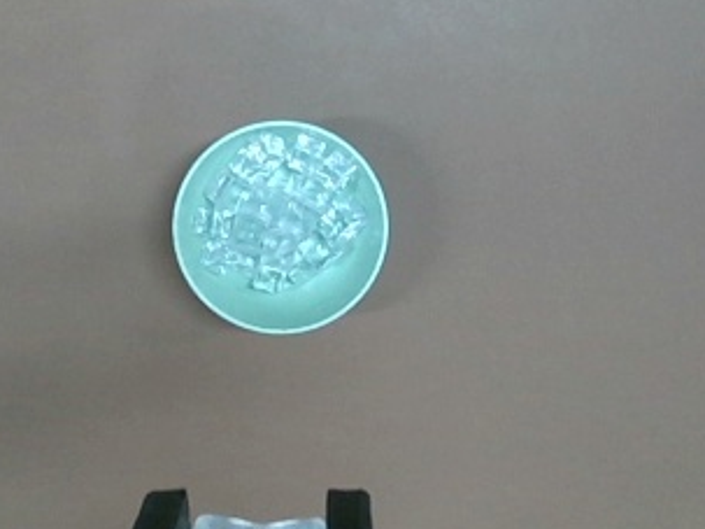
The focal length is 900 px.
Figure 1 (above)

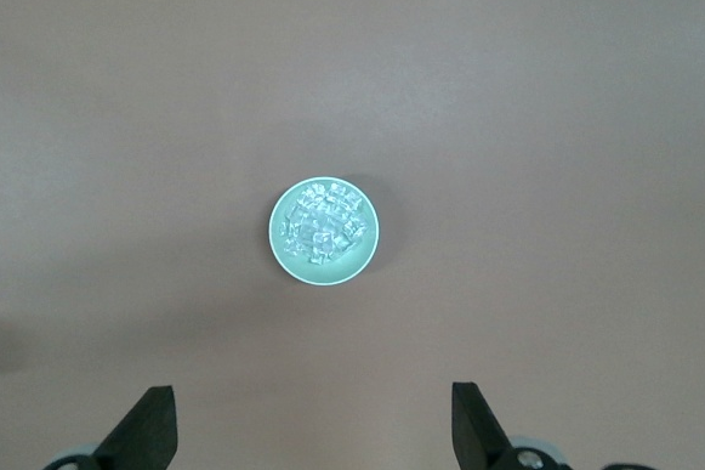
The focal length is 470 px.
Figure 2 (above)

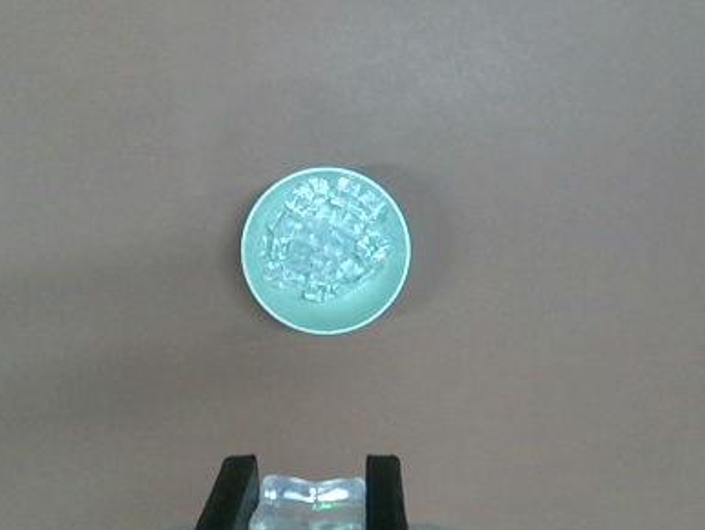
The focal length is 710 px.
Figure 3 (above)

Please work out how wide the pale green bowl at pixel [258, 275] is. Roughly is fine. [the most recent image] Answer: about 0.14 m
